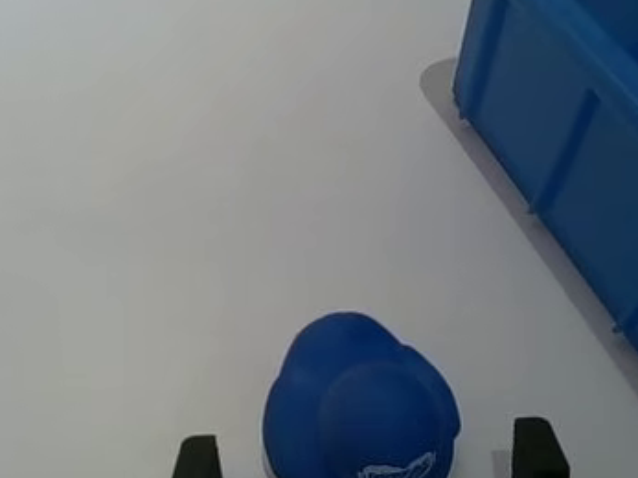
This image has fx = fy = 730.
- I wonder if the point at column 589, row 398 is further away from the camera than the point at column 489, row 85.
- No
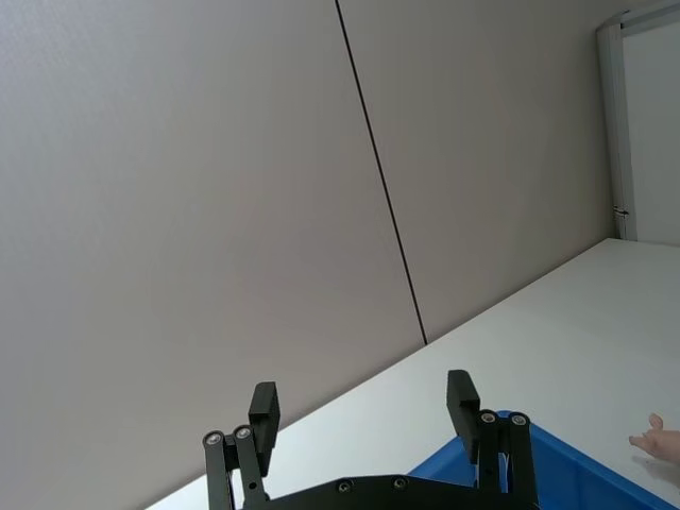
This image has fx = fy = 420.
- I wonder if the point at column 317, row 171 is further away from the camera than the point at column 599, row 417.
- Yes
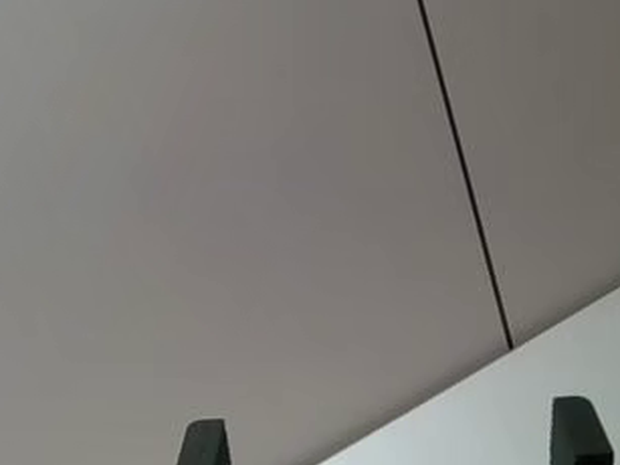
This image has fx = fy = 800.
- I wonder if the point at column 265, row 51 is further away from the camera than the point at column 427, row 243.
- No
